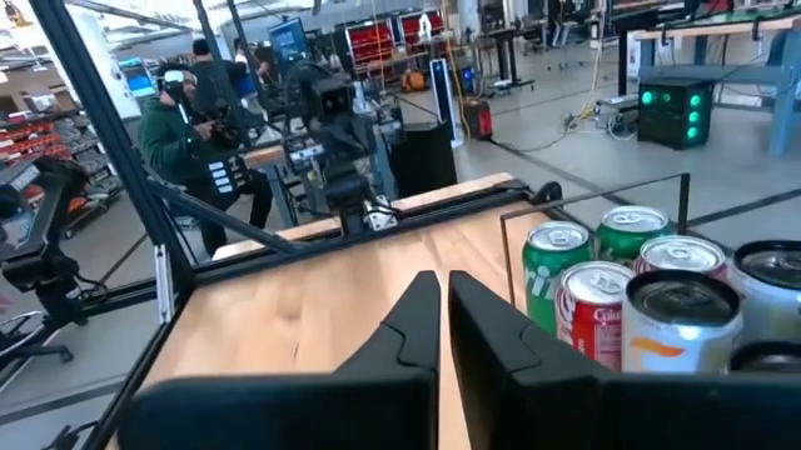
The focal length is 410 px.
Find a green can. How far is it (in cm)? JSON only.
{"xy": [632, 224], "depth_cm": 36.7}
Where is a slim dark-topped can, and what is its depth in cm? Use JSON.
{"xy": [766, 261], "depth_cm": 23.8}
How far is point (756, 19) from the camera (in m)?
2.671
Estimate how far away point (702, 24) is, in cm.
302.5
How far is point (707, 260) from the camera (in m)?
0.298
